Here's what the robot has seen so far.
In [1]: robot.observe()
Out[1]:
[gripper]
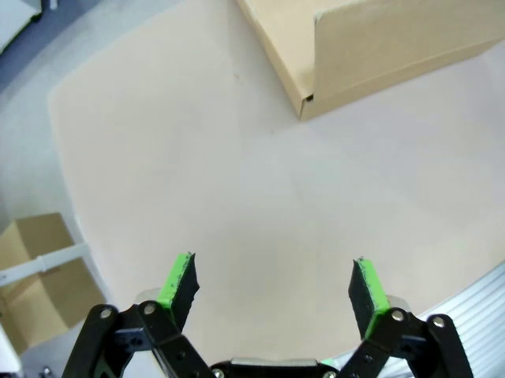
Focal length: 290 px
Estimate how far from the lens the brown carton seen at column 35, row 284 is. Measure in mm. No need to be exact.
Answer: approximately 1037 millimeters
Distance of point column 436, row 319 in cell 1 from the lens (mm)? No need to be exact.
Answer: approximately 86 millimeters
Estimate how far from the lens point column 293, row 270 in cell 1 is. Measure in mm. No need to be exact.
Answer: approximately 372 millimeters
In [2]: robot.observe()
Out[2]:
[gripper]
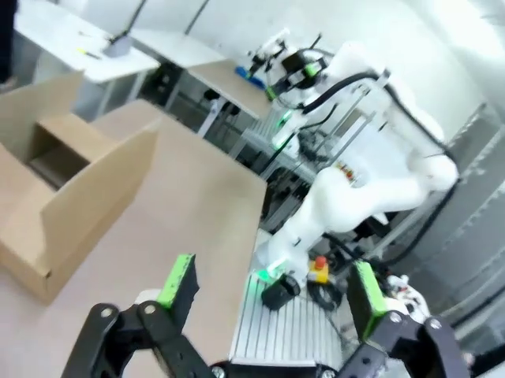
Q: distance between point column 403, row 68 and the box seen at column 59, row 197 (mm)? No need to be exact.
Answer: approximately 3622 millimeters
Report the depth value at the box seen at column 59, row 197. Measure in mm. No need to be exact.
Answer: approximately 278 millimeters
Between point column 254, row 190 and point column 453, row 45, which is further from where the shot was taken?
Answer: point column 453, row 45
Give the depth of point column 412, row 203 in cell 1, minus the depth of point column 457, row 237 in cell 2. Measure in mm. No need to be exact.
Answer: -2361 millimeters
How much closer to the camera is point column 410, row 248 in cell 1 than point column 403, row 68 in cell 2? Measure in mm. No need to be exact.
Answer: 2514 millimeters
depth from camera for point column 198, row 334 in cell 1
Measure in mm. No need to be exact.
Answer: approximately 391 millimeters
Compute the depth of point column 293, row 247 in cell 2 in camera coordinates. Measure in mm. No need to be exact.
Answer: approximately 893 millimeters
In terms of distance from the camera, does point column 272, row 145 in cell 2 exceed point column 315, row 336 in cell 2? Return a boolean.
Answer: true
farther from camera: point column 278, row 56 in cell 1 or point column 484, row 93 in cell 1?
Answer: point column 484, row 93 in cell 1
